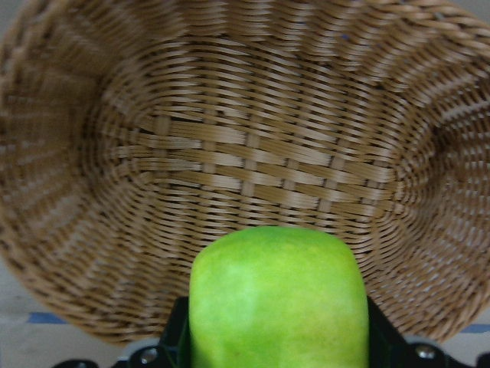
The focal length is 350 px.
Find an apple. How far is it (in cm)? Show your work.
Position in the image: (278, 299)
Opposite edges: (189, 297), (366, 297)
Span in pixels = 366 - 189 = 177 px
Real span ≈ 7.0 cm
Distance from the camera = focal length * real span / span in pixels = 350 * 7.0 / 177 = 13.8 cm
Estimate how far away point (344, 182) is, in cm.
27.0
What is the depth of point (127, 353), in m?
0.109
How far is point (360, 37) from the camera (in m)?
0.219
